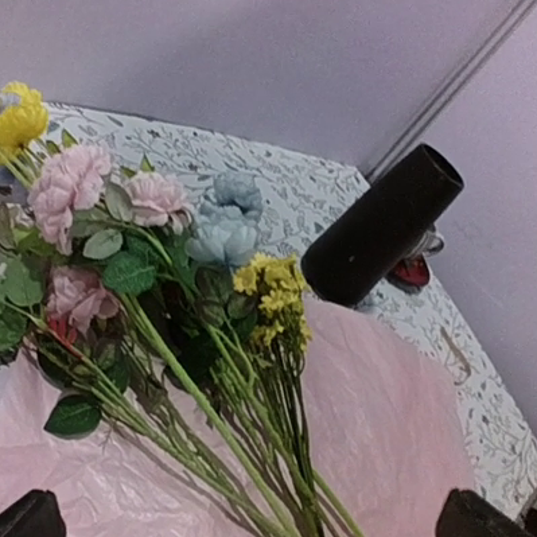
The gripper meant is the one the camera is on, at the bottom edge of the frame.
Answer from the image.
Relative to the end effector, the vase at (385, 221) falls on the right.
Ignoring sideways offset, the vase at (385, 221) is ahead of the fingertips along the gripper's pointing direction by 41.0 cm.
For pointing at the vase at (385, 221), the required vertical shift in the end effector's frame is down.
